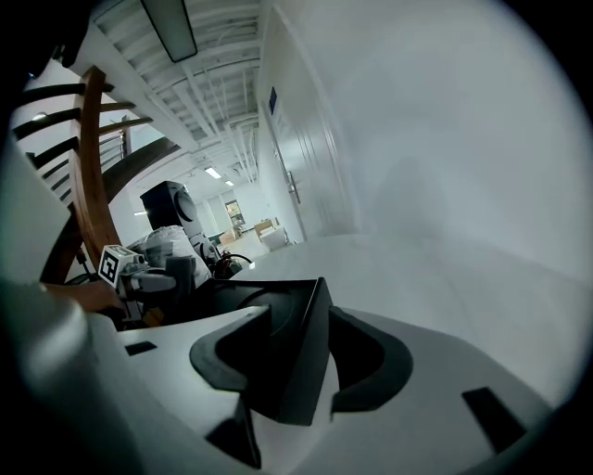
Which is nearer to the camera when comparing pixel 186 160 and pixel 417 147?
pixel 417 147

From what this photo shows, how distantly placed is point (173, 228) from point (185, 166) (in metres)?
2.686

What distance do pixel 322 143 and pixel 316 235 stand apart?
0.833 m

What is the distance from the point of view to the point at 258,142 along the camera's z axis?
251.0cm

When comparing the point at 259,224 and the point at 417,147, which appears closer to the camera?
the point at 417,147

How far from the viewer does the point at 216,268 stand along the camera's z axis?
162.1cm

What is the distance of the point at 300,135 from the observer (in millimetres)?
801

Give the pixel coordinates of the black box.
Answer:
[295, 324]

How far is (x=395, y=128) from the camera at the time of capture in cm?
26.7

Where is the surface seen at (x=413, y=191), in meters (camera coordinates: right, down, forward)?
(0.306, -0.122, 0.301)

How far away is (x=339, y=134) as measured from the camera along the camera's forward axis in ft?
1.576

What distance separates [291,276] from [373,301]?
0.208 m

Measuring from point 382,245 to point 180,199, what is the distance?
7.866ft

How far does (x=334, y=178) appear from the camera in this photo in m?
0.656

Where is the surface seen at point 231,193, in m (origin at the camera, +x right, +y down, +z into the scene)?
(-2.242, -1.459, 4.280)

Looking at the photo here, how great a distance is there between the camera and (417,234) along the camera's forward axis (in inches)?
13.10

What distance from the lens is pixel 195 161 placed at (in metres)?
2.752

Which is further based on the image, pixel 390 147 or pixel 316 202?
pixel 316 202
